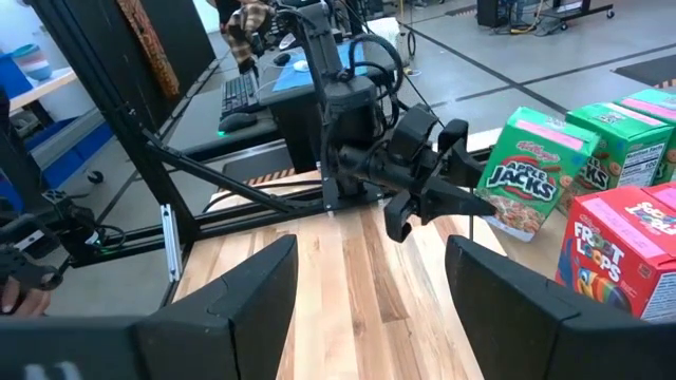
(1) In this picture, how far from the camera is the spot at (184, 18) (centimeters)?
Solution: 374.5 cm
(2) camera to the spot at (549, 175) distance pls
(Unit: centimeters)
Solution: 31.7 cm
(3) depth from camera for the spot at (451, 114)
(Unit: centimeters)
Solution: 287.4 cm
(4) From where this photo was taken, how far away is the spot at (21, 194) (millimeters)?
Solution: 637 mm
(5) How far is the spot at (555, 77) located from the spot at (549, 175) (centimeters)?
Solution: 333.9 cm
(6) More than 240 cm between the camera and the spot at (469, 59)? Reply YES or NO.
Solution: YES
